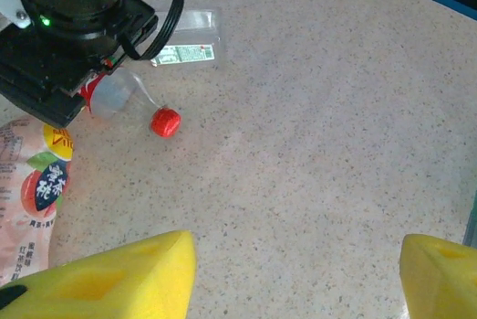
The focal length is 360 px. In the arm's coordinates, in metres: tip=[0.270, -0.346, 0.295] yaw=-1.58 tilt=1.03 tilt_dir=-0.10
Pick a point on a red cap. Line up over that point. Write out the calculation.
Red cap: pixel (165, 124)
Going straight down, the gripper lands at: (253, 314)
Gap right in the picture ~ -0.106 m
Gap up in the picture ~ 0.171 m
Picture right, in the arm's axes = (cos(yaw), sin(yaw)) = (cos(-1.58), sin(-1.58)) = (-0.009, -1.000)
Picture up, in the arm's axes = (-sin(yaw), cos(yaw)) = (1.000, -0.009)
Move = gap right * picture right + gap up * picture up = -0.106 * (-0.009, -1.000) + 0.171 * (1.000, -0.009) = (0.172, 0.104) m
Goal = tip + move = (0.270, -0.346) + (0.172, 0.104) = (0.442, -0.242) m
Distance to move = sqrt(0.172**2 + 0.104**2) = 0.201 m
Lined up to begin with (within 0.02 m)? 0.201 >= 0.02, so no
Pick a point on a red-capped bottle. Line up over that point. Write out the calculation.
Red-capped bottle: pixel (119, 94)
Going straight down, the gripper lands at: (253, 314)
Gap right in the picture ~ -0.159 m
Gap up in the picture ~ 0.202 m
Picture right, in the arm's axes = (cos(yaw), sin(yaw)) = (cos(-1.58), sin(-1.58)) = (-0.009, -1.000)
Picture up, in the arm's axes = (-sin(yaw), cos(yaw)) = (1.000, -0.009)
Move = gap right * picture right + gap up * picture up = -0.159 * (-0.009, -1.000) + 0.202 * (1.000, -0.009) = (0.203, 0.157) m
Goal = tip + move = (0.270, -0.346) + (0.203, 0.157) = (0.473, -0.189) m
Distance to move = sqrt(0.203**2 + 0.157**2) = 0.257 m
Lined up to begin with (within 0.02 m)? 0.257 >= 0.02, so no
